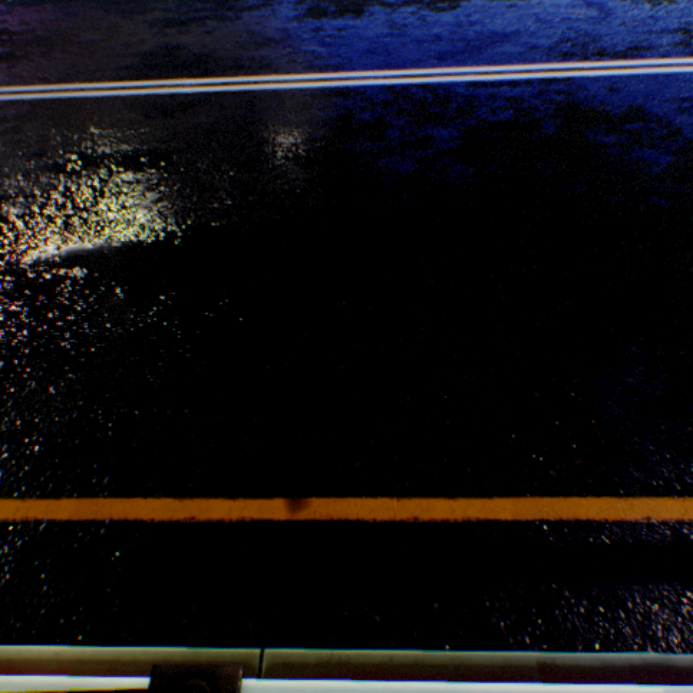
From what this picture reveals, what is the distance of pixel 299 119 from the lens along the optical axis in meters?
5.72

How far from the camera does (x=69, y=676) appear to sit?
143 centimetres

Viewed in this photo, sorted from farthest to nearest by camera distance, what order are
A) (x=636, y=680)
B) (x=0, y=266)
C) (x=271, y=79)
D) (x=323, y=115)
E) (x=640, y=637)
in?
(x=271, y=79)
(x=323, y=115)
(x=0, y=266)
(x=640, y=637)
(x=636, y=680)

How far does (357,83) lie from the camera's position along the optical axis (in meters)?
6.17

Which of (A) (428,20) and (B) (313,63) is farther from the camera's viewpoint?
(A) (428,20)

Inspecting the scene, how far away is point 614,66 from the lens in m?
6.01

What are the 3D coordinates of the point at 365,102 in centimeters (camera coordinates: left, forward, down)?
(-26, 587, -324)

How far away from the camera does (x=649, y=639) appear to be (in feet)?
8.12

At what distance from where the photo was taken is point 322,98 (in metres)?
6.00

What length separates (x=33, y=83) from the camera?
6.79 metres

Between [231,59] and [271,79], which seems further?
[231,59]

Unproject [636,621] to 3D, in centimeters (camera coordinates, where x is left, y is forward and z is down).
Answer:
(-157, 252, 147)

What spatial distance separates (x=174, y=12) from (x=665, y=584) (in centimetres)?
1057

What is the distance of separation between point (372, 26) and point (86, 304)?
6.47 metres

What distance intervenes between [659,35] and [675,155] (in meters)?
3.29

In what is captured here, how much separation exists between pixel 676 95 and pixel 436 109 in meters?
3.03

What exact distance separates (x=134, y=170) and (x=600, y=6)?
789 centimetres

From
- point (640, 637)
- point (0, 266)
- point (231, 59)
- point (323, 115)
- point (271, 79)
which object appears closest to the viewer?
point (640, 637)

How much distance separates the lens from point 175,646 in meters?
2.58

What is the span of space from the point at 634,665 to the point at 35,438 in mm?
3944

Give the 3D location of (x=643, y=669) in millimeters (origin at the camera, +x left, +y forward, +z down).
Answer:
(-1490, 2355, 1601)

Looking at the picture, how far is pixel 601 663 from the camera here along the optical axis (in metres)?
2.38

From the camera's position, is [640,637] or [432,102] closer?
[640,637]
